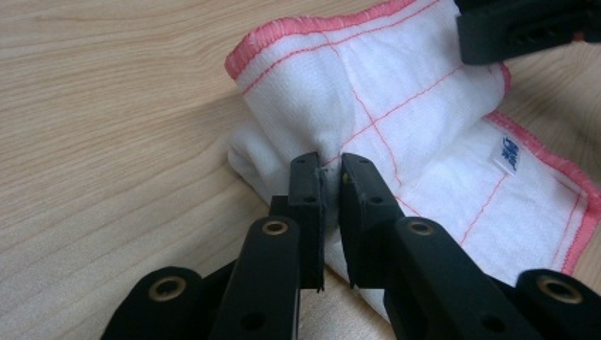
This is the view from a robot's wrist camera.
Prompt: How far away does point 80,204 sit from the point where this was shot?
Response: 105 mm

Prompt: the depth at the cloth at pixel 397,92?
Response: 122 mm

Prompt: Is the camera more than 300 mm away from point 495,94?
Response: No

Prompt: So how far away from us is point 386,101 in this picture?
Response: 116 mm

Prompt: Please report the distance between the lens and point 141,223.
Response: 106 mm

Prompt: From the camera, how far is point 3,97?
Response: 117 mm

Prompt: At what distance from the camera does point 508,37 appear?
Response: 136 mm

